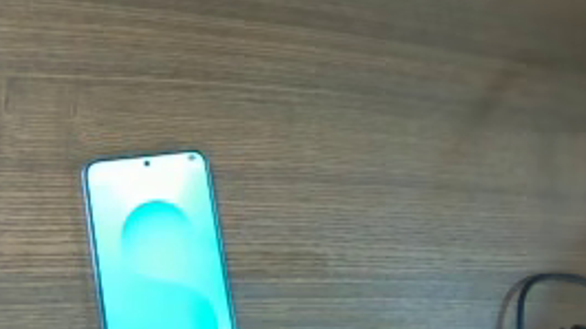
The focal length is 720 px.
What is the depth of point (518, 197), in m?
0.493
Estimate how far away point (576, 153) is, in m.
0.525
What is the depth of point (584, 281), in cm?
49.6
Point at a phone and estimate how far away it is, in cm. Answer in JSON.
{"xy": [153, 224], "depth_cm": 38.1}
